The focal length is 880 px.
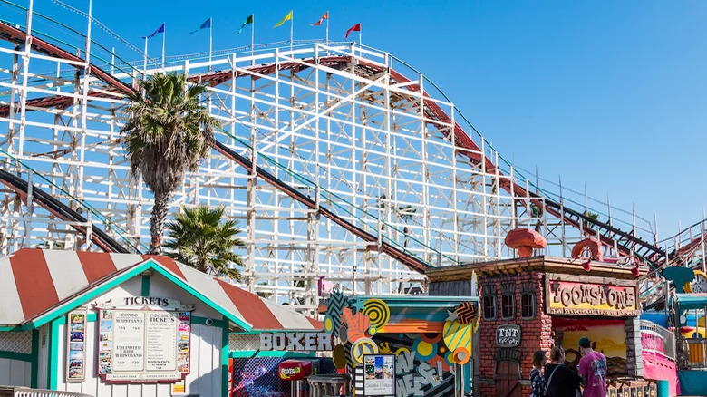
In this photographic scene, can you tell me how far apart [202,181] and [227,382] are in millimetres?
14495

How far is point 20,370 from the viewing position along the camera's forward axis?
43.0 ft

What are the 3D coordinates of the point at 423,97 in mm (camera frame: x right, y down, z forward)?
(2710, -3899, 33844)

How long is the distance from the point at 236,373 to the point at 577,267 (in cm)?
652

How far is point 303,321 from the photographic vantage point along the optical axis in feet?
53.4

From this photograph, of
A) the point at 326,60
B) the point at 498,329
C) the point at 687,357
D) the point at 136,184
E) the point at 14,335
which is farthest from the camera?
the point at 326,60

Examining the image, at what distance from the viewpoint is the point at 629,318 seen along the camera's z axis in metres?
17.1

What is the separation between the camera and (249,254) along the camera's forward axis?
2612 cm

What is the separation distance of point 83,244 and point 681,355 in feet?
51.4

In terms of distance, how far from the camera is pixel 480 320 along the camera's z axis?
54.4 ft

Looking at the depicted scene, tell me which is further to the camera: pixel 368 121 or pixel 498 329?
pixel 368 121

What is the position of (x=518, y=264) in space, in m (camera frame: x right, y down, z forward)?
(2.98, 1.19, 15.82)

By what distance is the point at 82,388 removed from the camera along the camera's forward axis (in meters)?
12.7

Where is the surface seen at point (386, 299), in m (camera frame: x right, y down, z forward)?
(0.49, 1.50, 13.04)

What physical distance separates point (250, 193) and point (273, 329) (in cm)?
1217

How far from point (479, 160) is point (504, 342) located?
21.7m

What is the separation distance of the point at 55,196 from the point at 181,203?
3.44 m

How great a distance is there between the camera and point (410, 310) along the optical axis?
13289 mm

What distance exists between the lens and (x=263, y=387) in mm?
14250

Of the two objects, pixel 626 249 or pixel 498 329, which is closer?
pixel 498 329

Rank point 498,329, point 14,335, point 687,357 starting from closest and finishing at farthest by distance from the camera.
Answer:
point 14,335, point 498,329, point 687,357

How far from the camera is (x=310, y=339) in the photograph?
1433cm
